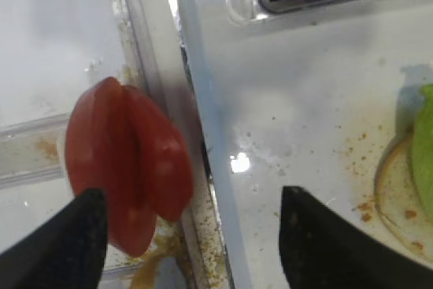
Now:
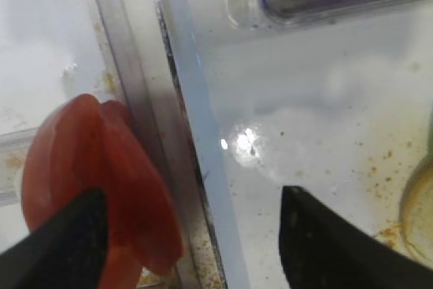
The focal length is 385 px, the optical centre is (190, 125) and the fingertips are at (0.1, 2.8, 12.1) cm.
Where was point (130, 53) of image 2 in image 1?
[147, 49]
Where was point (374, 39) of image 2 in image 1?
[348, 37]
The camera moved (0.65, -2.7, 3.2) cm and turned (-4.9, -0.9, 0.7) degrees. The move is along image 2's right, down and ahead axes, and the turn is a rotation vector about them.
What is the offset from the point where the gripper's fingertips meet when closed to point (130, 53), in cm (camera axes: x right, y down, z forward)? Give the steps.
In image 1: (147, 49)
Lens distortion: small
With the camera's turn undone = (147, 49) rotated by (4.9, 0.9, -0.7) degrees = (151, 15)
Shift in y = 15 - 53 = -38 px
Pixels from centre = 15 - 125 = -110 px
Depth = (focal length · move down - pixels from centre · move ahead) / shift = (385 · (-2.7) - (-110) · 3.2) / (-38) = (-1039.5 - (-352)) / (-38) = -687.5 / (-38) = 18.1 cm
Right of the camera = (x - centre x) · depth / focal length = (130 - 190) · 18.1 / 385 = -2.8 cm
Down from the camera = (y - centre y) · depth / focal length = (53 - 125) · 18.1 / 385 = -3.4 cm
Offset = (right, down, depth) - fingertips = (-2.8, -3.4, 18.1) - (0.1, 2.8, 12.1) = (-2.9, -6.2, 6.0) cm
Between the fingers? no
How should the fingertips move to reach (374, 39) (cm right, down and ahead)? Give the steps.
In image 1: (348, 37)
Lens distortion: small
With the camera's turn undone = (348, 37) rotated by (4.9, 0.9, -0.7) degrees = (358, -1)
Shift in y = -1 - 39 = -40 px
Pixels from centre = -1 - 125 = -126 px
Depth = (focal length · move down - pixels from centre · move ahead) / shift = (385 · (-2.7) - (-126) · 3.2) / (-40) = (-1039.5 - (-403.2)) / (-40) = -636.3 / (-40) = 15.9 cm
Right of the camera = (x - centre x) · depth / focal length = (374 - 190) · 15.9 / 385 = 7.6 cm
Down from the camera = (y - centre y) · depth / focal length = (39 - 125) · 15.9 / 385 = -3.6 cm
Offset = (right, down, depth) - fingertips = (7.6, -3.6, 15.9) - (0.1, 2.8, 12.1) = (7.5, -6.4, 3.8) cm
Between the fingers? no
